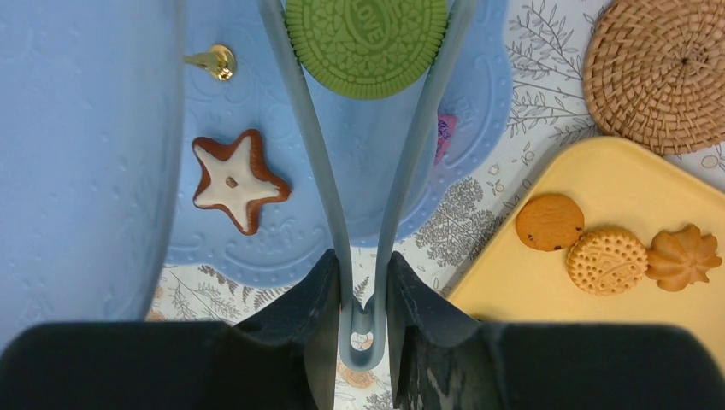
Prompt: Say the depth of the point at (x=378, y=203).
[A] 16.0 cm
[B] 26.8 cm
[C] 9.5 cm
Response: A

Prompt: So is the green round biscuit at pixel (x=366, y=38) further from the camera than 6 cm, would you say?
[A] Yes
[B] No
Response: A

Prompt: How much farther into the scene does the star biscuit at pixel (x=231, y=179) lie than the point at (x=433, y=295)?
[A] 14.4 cm
[B] 27.9 cm
[C] 3.8 cm
[D] 7.4 cm
Response: D

Prompt: The point at (x=550, y=230) is how far from the camera?
[A] 52.3 cm
[B] 25.2 cm
[C] 36.3 cm
[D] 17.5 cm
Response: B

Prompt: i need the depth for the point at (x=224, y=118)
[A] 69.0 cm
[B] 33.8 cm
[C] 8.1 cm
[D] 16.6 cm
Response: D

Prompt: Pick the nearer of the point at (x=88, y=41) and the point at (x=467, y=359).
[A] the point at (x=467, y=359)
[B] the point at (x=88, y=41)
Response: A

